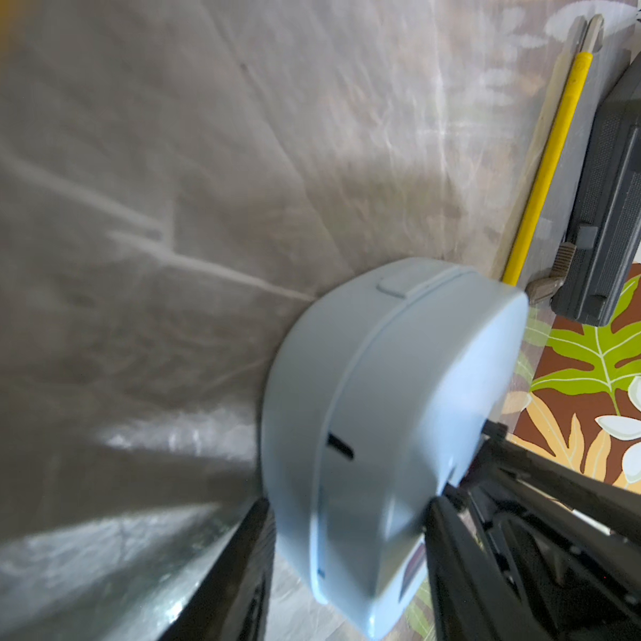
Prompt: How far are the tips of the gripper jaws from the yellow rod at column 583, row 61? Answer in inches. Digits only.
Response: 10.3

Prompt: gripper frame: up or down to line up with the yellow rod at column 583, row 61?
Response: up

